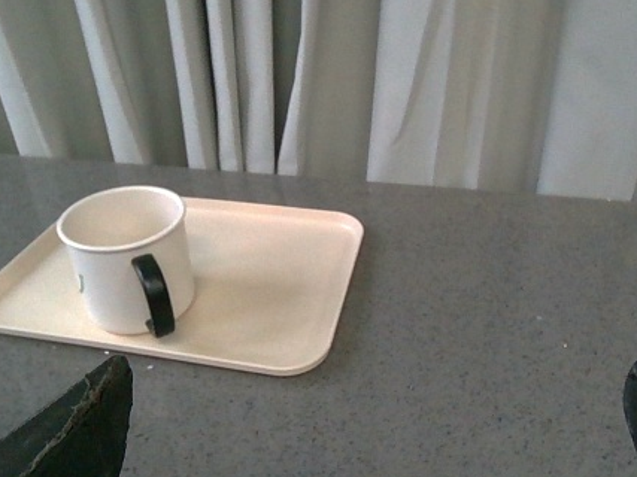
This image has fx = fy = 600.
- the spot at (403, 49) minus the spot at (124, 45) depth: -100mm
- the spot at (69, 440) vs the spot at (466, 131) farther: the spot at (466, 131)
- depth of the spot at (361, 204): 649mm
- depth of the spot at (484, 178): 663mm
